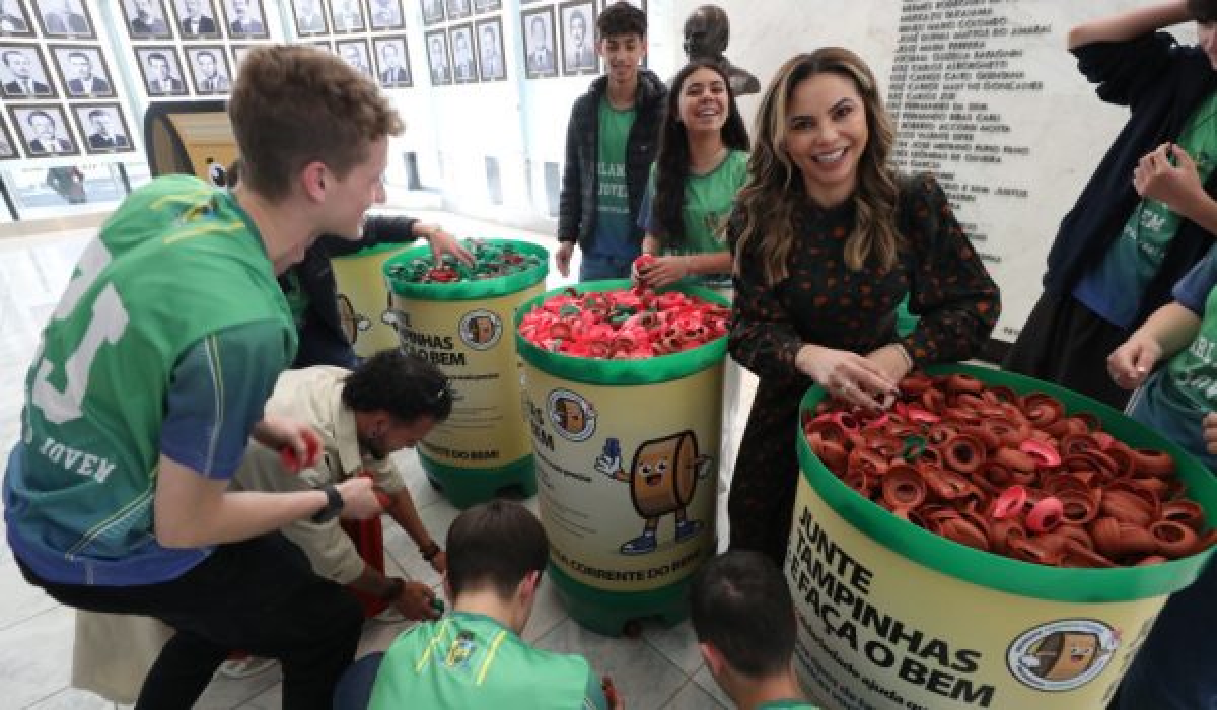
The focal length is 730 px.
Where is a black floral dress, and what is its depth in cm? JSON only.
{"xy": [842, 325], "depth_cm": 152.2}
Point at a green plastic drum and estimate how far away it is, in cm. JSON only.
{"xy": [625, 471], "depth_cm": 167.2}
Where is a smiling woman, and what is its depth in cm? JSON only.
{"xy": [836, 274], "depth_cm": 148.1}
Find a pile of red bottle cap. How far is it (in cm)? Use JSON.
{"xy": [623, 323], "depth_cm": 183.4}
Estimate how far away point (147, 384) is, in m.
1.051
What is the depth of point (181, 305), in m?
1.014
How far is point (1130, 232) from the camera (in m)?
1.691
